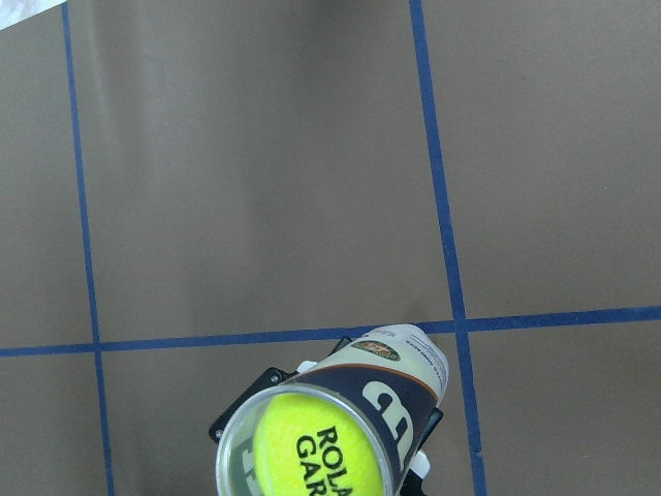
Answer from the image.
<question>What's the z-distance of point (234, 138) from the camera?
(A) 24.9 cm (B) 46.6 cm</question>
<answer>(B) 46.6 cm</answer>
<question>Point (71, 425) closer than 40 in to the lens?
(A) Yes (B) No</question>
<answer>(A) Yes</answer>
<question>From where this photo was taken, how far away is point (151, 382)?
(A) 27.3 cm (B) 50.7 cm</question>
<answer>(B) 50.7 cm</answer>
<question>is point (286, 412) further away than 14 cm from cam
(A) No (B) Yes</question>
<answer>(B) Yes</answer>
